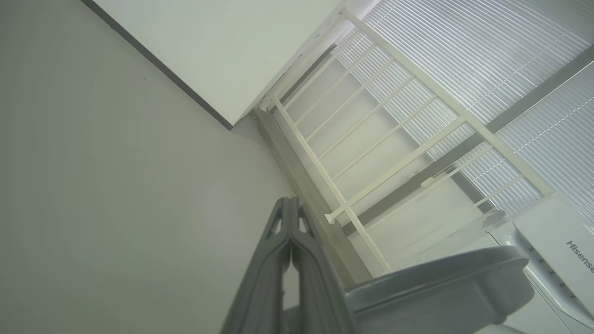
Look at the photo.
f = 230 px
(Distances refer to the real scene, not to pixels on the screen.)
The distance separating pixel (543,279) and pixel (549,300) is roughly 3.2cm.
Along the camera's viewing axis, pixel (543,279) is 34.7cm out.
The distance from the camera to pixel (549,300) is 34.0cm.
